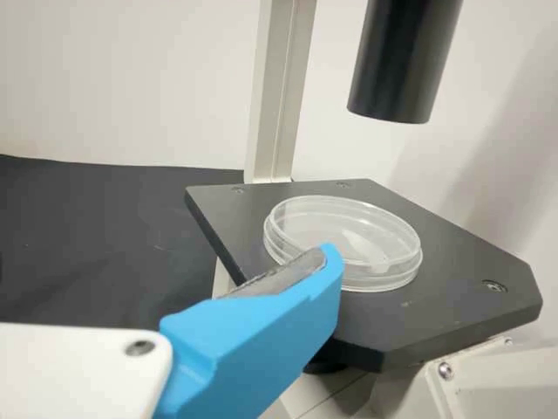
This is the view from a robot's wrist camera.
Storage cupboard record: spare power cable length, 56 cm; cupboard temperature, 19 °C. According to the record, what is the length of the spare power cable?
56 cm
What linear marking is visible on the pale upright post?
Lengthwise lines
If you measured straight from point (171, 177) to the black condenser tube near (392, 52) with a ruler, what would you get? No need to be exact.
They're about 72 centimeters apart.
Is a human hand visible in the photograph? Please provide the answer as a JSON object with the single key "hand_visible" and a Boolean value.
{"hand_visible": false}
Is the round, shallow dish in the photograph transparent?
Yes, the round, shallow dish is transparent.
